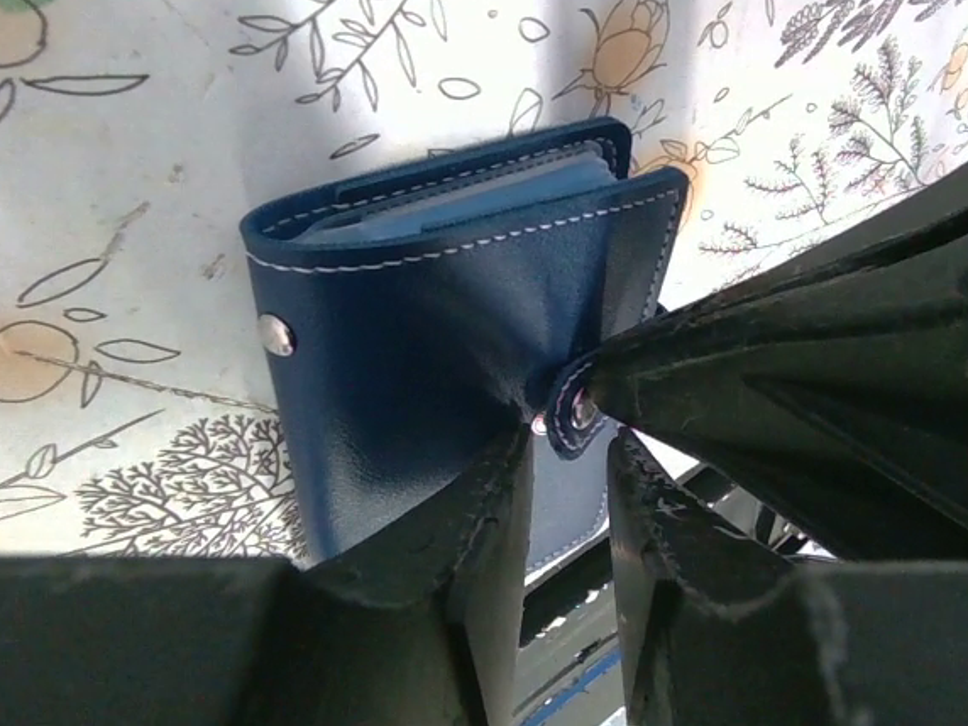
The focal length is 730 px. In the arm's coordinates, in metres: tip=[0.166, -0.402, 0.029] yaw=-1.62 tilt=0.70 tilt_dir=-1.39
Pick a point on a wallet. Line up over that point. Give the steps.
Wallet: at (452, 271)
Spot straight below the gripper: (558, 434)
Gap right in the picture ≈ -0.018 m
Gap up in the picture ≈ 0.049 m
Picture right, in the arm's axes = (cos(yaw), sin(yaw)) = (cos(-1.62), sin(-1.62)) = (-0.049, -0.999)
Picture up, in the arm's axes = (-sin(yaw), cos(yaw)) = (0.999, -0.049)
Move = gap right × picture right + gap up × picture up = -0.018 × (-0.049, -0.999) + 0.049 × (0.999, -0.049) = (0.050, 0.016) m
Target = tip + move = (0.166, -0.402) + (0.050, 0.016) = (0.216, -0.386) m
Length of the move = √(0.050² + 0.016²) = 0.052 m
Lined up before moving (within 0.02 m)? 0.052 ≥ 0.02, so no
